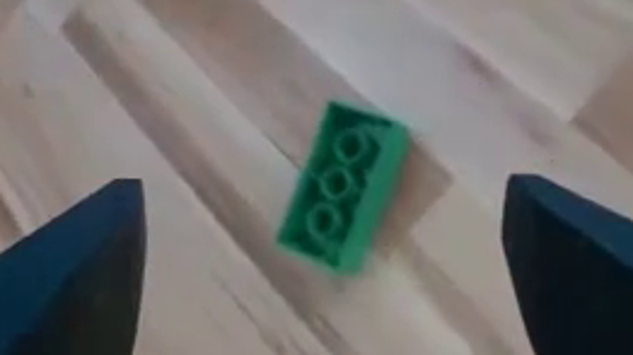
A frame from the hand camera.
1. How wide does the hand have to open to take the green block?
about 3.9 cm
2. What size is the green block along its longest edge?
about 6.6 cm
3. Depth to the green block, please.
about 32.0 cm
